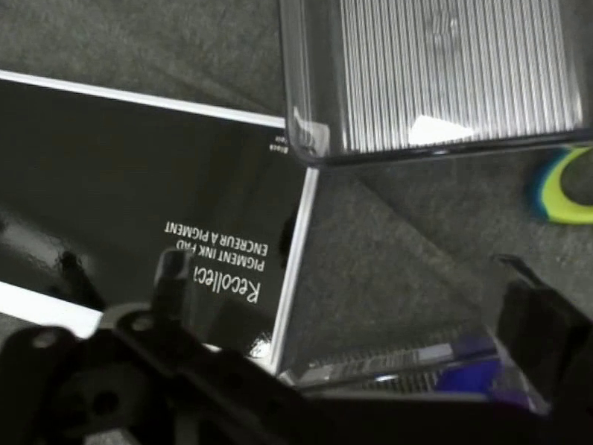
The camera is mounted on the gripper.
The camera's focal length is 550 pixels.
[request] From the camera, how far is the spot at pixel (77, 3)? No need to be exact.
[reply] 27 cm.
[request] From the camera, how far is the spot at pixel (229, 105)? No need to be exact.
[reply] 25 cm.
[request] From the camera, how far is the spot at pixel (440, 229)? No need to be exact.
[reply] 24 cm.
[request] From the camera, how far is the spot at pixel (460, 326)? No need to be exact.
[reply] 24 cm.
[request] From the camera, how far is the spot at pixel (476, 285)? No need to be exact.
[reply] 24 cm.
